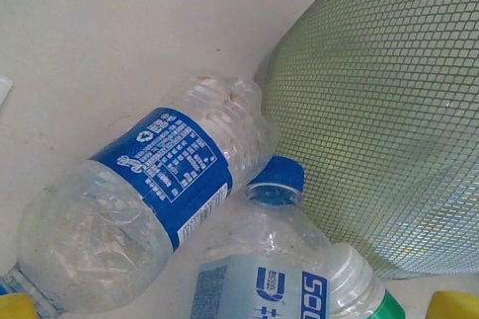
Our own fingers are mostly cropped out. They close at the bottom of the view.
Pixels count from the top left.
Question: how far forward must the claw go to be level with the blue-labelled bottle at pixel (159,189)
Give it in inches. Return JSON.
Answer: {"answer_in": 2.6}

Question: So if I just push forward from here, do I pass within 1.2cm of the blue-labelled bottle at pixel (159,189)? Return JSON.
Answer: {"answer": false}

